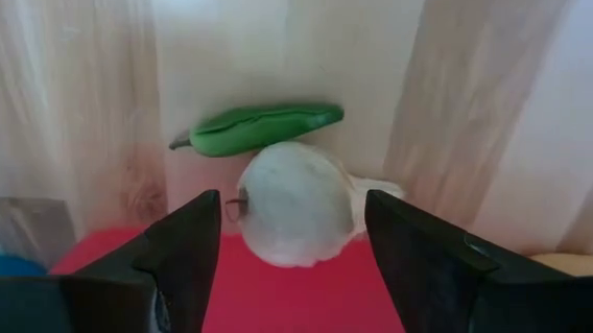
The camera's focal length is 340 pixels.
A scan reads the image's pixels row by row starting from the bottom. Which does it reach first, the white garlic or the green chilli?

The white garlic.

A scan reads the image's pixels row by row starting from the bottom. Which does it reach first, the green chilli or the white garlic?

The white garlic.

